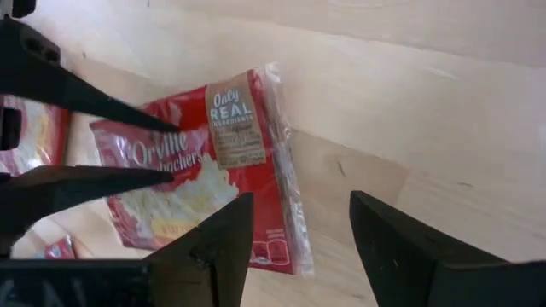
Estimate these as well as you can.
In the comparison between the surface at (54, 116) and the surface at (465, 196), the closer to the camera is the surface at (465, 196).
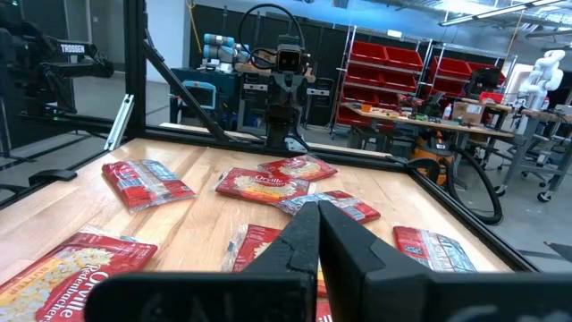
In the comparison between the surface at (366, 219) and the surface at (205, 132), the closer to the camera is the surface at (366, 219).
